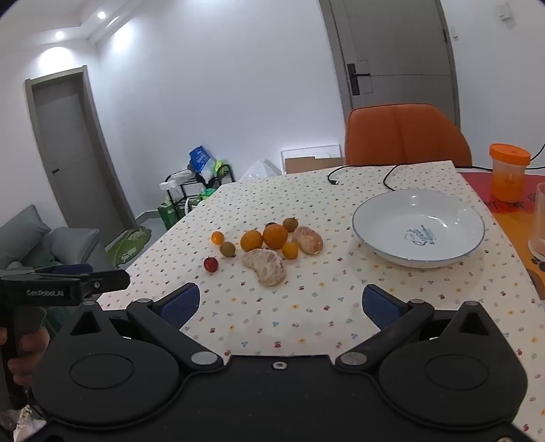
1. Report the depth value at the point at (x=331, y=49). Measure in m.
1.441 metres
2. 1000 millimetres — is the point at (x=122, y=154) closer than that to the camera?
Nope
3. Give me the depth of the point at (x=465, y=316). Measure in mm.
66 millimetres
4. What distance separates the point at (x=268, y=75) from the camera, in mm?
1675 millimetres
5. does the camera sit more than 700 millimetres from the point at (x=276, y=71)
Yep
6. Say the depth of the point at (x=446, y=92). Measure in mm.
1336 millimetres
